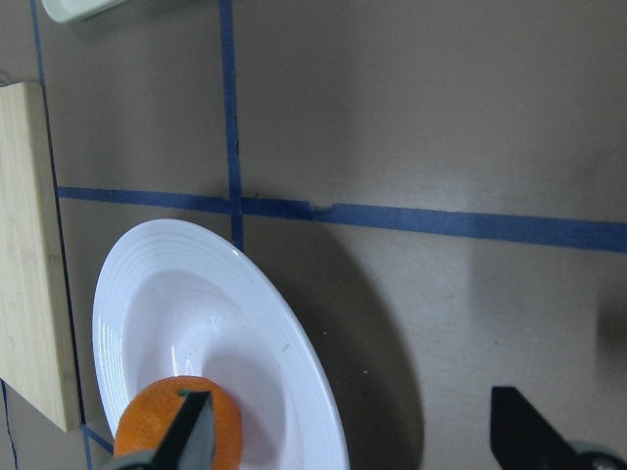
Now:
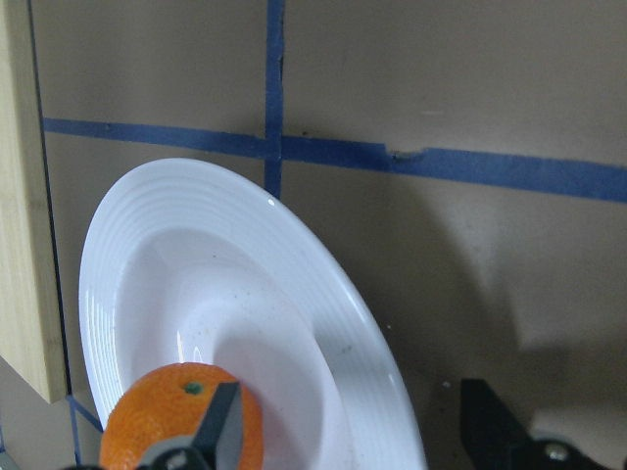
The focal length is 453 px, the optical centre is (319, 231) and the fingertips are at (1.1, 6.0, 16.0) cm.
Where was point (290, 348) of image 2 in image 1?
[258, 360]
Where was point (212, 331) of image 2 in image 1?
[199, 350]
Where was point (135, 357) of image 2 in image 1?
[139, 375]
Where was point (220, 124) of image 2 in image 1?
[197, 190]
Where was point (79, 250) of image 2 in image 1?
[91, 294]
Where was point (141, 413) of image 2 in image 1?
[145, 411]
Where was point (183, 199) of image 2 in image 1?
[171, 249]
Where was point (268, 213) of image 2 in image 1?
[232, 259]
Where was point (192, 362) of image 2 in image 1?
[184, 375]
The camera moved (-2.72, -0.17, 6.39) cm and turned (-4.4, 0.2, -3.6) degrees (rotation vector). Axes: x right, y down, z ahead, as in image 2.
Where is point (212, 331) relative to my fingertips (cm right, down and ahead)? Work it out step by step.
Match in image 1: (199, 350)
Lens distortion: small
With the camera's turn undone = (199, 350) rotated by (4.4, -0.2, 3.6) degrees = (193, 306)
Shift in y = 306 - 331 = -25 px
Pixels from centre = 306 - 231 = 75 px
Depth = (focal length * move down - pixels from centre * move ahead) / shift = (453 * (-0.17) - 75 * 6.39) / (-25) = (-77.01 - 479.25) / (-25) = -556.26 / (-25) = 22.3 cm
Right of the camera = (x - centre x) * depth / focal length = (212 - 319) * 22.3 / 453 = -5.3 cm
Down from the camera = (y - centre y) * depth / focal length = (331 - 231) * 22.3 / 453 = 4.9 cm
From the fingertips = (right, down, depth) - fingertips = (-5.3, 4.9, 22.3) - (1.1, 6.0, 16.0) = (-6.4, -1.1, 6.3) cm
Is that point where the fingertips would close? no
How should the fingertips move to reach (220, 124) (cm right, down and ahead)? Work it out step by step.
Match in image 1: (197, 190)
Lens distortion: small
With the camera's turn undone = (197, 190) rotated by (4.4, -0.2, 3.6) degrees = (198, 147)
Shift in y = 147 - 124 = 23 px
Pixels from centre = 147 - 231 = -84 px
Depth = (focal length * move down - pixels from centre * move ahead) / shift = (453 * (-0.17) - (-84) * 6.39) / 23 = (-77.01 - (-536.76)) / 23 = 459.75 / 23 = 20.0 cm
Right of the camera = (x - centre x) * depth / focal length = (220 - 319) * 20.0 / 453 = -4.4 cm
Down from the camera = (y - centre y) * depth / focal length = (124 - 231) * 20.0 / 453 = -4.7 cm
From the fingertips = (right, down, depth) - fingertips = (-4.4, -4.7, 20.0) - (1.1, 6.0, 16.0) = (-5.5, -10.7, 4.0) cm
Is that point where the fingertips would close? no
